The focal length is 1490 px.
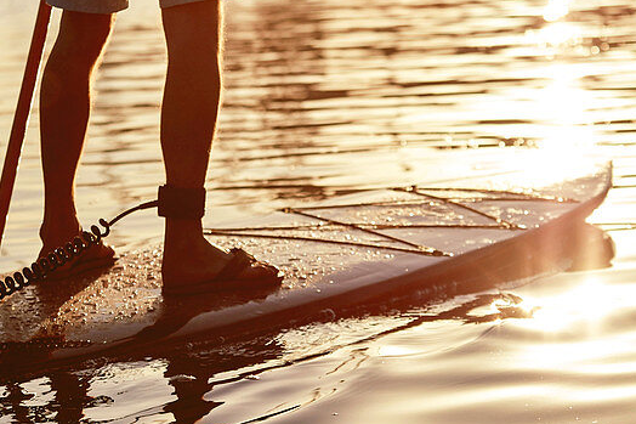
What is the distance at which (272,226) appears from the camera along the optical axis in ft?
15.2

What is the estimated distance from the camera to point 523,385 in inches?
125

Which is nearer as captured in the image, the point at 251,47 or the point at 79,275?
the point at 79,275

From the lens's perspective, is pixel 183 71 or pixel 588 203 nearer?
pixel 183 71

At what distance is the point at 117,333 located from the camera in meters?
3.57

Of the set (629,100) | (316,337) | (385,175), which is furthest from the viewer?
(629,100)

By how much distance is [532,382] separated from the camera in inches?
126

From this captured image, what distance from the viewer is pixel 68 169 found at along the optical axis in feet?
13.3

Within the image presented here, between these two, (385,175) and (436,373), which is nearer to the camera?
(436,373)

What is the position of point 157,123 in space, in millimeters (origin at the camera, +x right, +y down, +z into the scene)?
(-1011, -557, 9346)

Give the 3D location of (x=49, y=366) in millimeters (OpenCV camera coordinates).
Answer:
(-622, 357, 3446)

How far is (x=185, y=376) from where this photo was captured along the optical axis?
338 cm

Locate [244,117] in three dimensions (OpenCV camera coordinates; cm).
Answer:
(-47, -61, 952)

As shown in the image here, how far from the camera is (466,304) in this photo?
3983 millimetres

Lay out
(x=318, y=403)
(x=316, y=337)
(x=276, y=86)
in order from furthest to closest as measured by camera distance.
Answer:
(x=276, y=86), (x=316, y=337), (x=318, y=403)

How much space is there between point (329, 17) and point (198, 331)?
632 inches

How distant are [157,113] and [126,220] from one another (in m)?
4.02

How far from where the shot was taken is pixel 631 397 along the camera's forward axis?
3059 millimetres

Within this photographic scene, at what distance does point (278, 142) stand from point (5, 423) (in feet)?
16.9

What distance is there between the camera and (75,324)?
3.59 meters

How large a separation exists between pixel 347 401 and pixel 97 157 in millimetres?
4951

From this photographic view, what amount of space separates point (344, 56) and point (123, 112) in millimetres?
3874

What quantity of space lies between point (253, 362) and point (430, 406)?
0.55 metres
